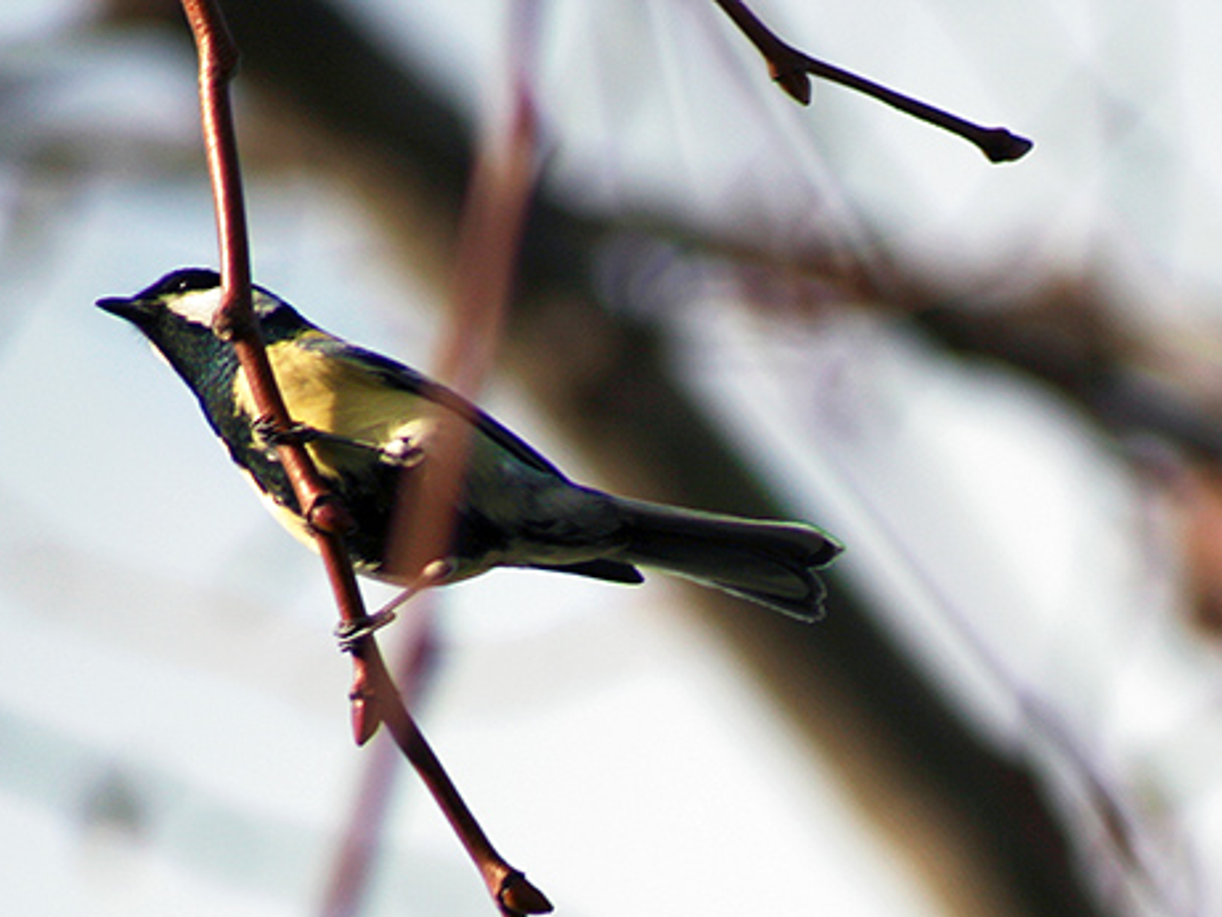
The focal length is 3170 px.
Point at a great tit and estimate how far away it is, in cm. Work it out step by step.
Position in the image: (502, 465)
Opposite edges: (99, 300), (820, 613)
Size in the image = sqrt((820 - 99)**2 + (613 - 300)**2) = 786 px
True size ~ 13.6 cm
Depth = focal length * true size / size in the image = 3170 * 13.6 / 786 = 54.8 cm
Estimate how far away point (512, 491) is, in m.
0.554
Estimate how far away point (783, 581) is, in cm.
54.4
